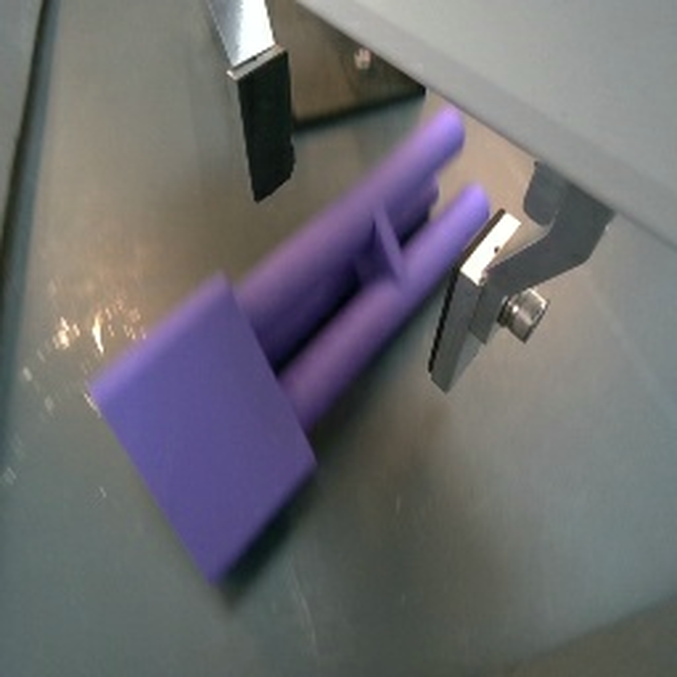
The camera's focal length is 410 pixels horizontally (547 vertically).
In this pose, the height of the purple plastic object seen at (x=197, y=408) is 5.5 centimeters.
